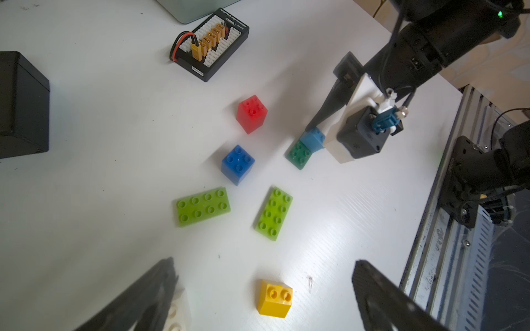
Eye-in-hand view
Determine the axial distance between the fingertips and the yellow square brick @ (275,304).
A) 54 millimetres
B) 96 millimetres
A
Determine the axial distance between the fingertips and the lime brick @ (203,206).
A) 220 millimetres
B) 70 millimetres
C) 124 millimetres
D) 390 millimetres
C
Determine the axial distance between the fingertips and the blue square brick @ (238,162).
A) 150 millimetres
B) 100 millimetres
A
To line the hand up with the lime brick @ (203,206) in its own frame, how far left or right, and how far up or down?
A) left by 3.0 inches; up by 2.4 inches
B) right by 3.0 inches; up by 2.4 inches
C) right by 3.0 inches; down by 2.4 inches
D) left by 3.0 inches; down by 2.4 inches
D
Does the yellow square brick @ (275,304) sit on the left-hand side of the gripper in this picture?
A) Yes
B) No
B
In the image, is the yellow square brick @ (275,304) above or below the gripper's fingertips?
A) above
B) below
B
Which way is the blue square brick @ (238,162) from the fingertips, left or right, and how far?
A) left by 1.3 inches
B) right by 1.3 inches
A
